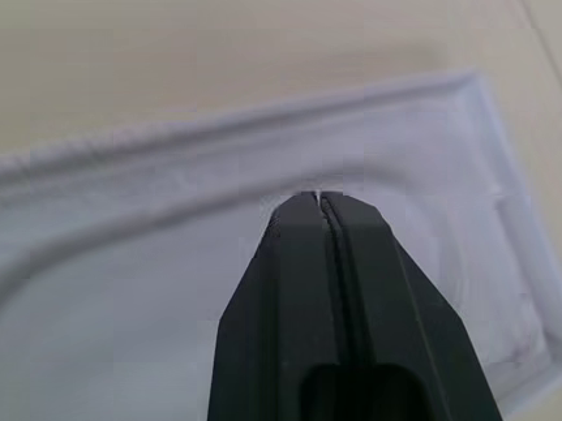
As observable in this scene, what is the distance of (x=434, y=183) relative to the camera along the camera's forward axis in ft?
0.533

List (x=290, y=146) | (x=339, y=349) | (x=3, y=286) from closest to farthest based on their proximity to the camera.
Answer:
(x=339, y=349)
(x=3, y=286)
(x=290, y=146)

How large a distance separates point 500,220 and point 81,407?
0.445 feet

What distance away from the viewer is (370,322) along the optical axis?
0.062 m

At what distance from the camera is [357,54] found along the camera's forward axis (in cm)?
16.2

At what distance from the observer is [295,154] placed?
0.472ft

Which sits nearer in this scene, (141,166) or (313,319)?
(313,319)

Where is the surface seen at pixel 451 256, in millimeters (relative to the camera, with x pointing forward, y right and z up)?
(160, 52, -14)

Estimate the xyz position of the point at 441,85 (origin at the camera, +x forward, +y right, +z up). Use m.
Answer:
(0.174, 0.055, 0.043)

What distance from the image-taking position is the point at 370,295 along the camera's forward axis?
66 mm

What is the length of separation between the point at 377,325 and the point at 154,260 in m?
0.073

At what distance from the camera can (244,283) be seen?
72 millimetres

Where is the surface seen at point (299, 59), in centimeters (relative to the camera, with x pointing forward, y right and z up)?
(15.2, 0.5, 4.5)

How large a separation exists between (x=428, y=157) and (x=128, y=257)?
0.097 m

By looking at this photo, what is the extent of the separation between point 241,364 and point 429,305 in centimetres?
2.5

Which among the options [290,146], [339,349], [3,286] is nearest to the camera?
[339,349]

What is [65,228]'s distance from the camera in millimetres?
116

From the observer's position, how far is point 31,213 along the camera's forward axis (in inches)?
4.47

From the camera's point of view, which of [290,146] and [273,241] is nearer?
[273,241]

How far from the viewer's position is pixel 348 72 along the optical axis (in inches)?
6.24

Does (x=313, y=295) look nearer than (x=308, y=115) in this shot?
Yes
